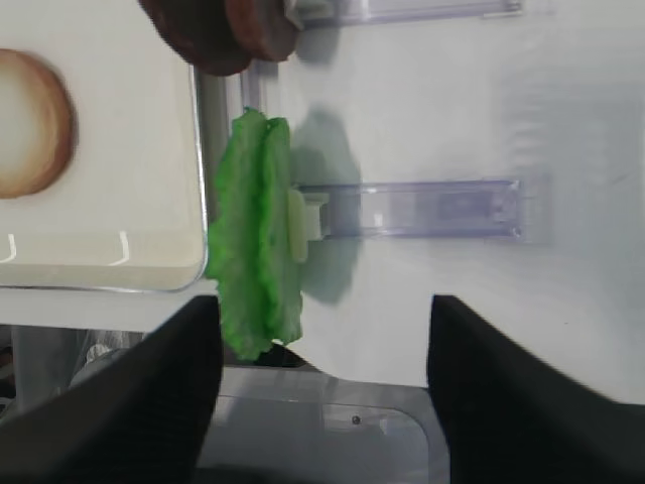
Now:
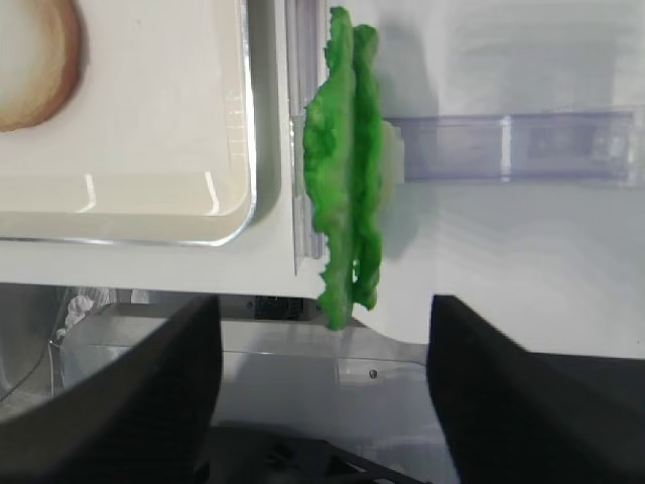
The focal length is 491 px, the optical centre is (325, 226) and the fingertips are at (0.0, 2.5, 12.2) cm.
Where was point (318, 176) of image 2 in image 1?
[209, 237]
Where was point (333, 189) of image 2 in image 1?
[219, 246]
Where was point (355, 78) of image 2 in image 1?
[250, 162]
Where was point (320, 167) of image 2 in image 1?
[209, 230]
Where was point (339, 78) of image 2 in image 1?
[228, 164]
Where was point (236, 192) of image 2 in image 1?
[197, 247]
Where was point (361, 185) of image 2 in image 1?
[253, 242]
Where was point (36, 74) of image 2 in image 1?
[34, 152]
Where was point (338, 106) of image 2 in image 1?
[224, 185]
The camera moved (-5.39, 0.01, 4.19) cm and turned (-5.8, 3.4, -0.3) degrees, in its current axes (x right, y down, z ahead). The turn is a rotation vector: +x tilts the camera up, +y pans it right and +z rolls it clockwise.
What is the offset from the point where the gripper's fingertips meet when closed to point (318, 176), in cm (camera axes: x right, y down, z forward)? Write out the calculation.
Same point in image 1: (209, 237)
Lens distortion: small
Corrected for the turn = (209, 237) rotated by (5.8, -3.4, 0.3) degrees = (177, 186)
Parallax in x = 177 - 318 = -141 px
Pixels from centre = 177 - 325 = -148 px
Depth = (focal length * move right - pixels from centre * move ahead) / parallax = (491 * (-5.39) - (-148) * 4.19) / (-141) = (-2646.49 - (-620.12)) / (-141) = -2026.37 / (-141) = 14.4 cm
Right of the camera = (x - centre x) * depth / focal length = (318 - 325) * 14.4 / 491 = -0.2 cm
Down from the camera = (y - centre y) * depth / focal length = (176 - 226) * 14.4 / 491 = -1.5 cm
From the fingertips = (right, down, depth) - fingertips = (-0.2, -1.5, 14.4) - (0.0, 2.5, 12.2) = (-0.2, -4.0, 2.2) cm
Between the fingers? no
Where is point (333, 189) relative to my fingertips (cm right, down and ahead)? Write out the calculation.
Same point in image 1: (219, 246)
Lens distortion: small
Corrected for the turn = (219, 246) rotated by (5.8, -3.4, 0.3) degrees = (188, 196)
Parallax in x = 188 - 333 = -145 px
Pixels from centre = 188 - 325 = -137 px
Depth = (focal length * move right - pixels from centre * move ahead) / parallax = (491 * (-5.39) - (-137) * 4.19) / (-145) = (-2646.49 - (-574.03)) / (-145) = -2072.46 / (-145) = 14.3 cm
Right of the camera = (x - centre x) * depth / focal length = (333 - 325) * 14.3 / 491 = 0.2 cm
Down from the camera = (y - centre y) * depth / focal length = (189 - 226) * 14.3 / 491 = -1.1 cm
From the fingertips = (right, down, depth) - fingertips = (0.2, -1.1, 14.3) - (0.0, 2.5, 12.2) = (0.2, -3.6, 2.1) cm
Between the fingers? no
